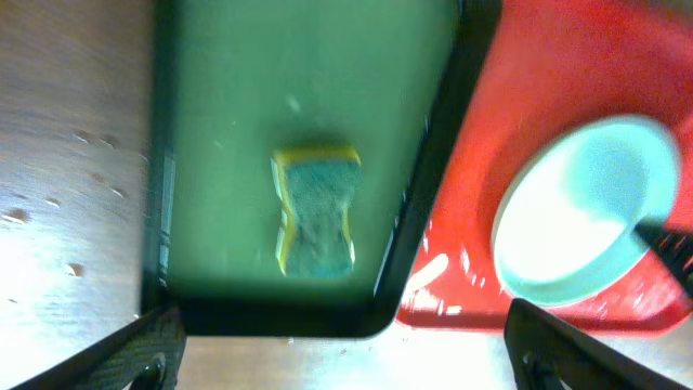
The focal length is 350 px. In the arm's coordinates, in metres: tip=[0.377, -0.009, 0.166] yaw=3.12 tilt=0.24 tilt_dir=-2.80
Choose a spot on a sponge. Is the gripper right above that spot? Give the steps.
Sponge: pixel (316, 172)
Where the gripper would land: (297, 166)
Offset right in the image: about 0.012 m
Offset up in the image: about -0.005 m
Image right, in the arm's axes = (cos(yaw), sin(yaw)) = (cos(3.12), sin(3.12)) = (-1.000, 0.022)
Image up, in the arm's axes = (-sin(yaw), cos(yaw)) = (-0.022, -1.000)
Move = offset right * image right + offset up * image up = 0.012 * (-1.000, 0.022) + (-0.005) * (-0.022, -1.000) = (-0.012, 0.005) m
Goal = tip + move = (0.377, -0.009) + (-0.012, 0.005) = (0.365, -0.004) m
Length of the move = sqrt((-0.012)^2 + 0.005^2) = 0.013 m
Lined up (within 0.02 m)? 0.013 < 0.02, so yes
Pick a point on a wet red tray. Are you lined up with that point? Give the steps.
Wet red tray: pixel (590, 57)
Where the gripper would land: (297, 166)
Offset right in the image: about 0.236 m
Offset up in the image: about 0.070 m
Image right, in the arm's axes = (cos(yaw), sin(yaw)) = (cos(3.12), sin(3.12)) = (-1.000, 0.022)
Image up, in the arm's axes = (-sin(yaw), cos(yaw)) = (-0.022, -1.000)
Move = offset right * image right + offset up * image up = 0.236 * (-1.000, 0.022) + 0.070 * (-0.022, -1.000) = (-0.238, -0.065) m
Goal = tip + move = (0.377, -0.009) + (-0.238, -0.065) = (0.139, -0.074) m
Length of the move = sqrt((-0.238)^2 + (-0.065)^2) = 0.247 m
Lined up (within 0.02 m)? 0.247 >= 0.02, so no
